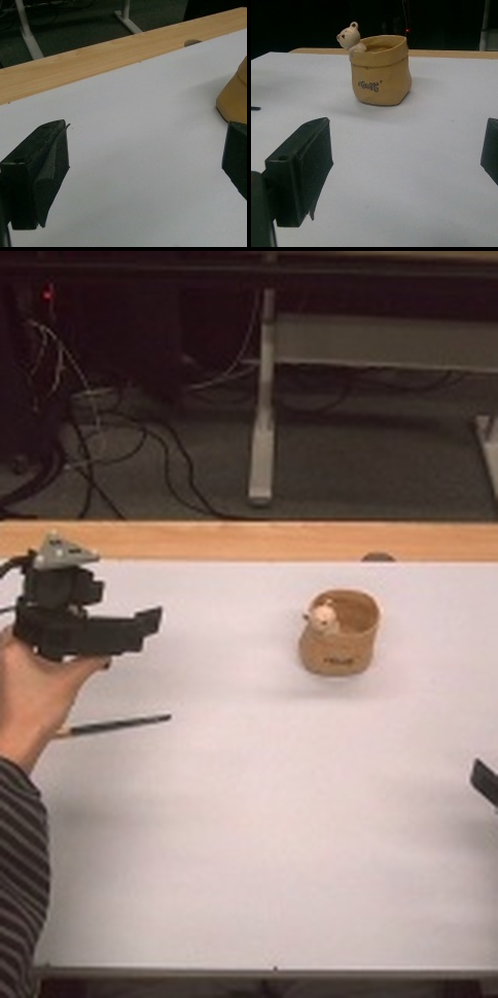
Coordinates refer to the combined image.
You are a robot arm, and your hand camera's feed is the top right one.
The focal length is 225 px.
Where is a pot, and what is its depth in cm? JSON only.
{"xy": [381, 71], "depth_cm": 27.5}
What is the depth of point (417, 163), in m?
0.21
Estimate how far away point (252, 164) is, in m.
0.25
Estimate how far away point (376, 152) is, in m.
0.24
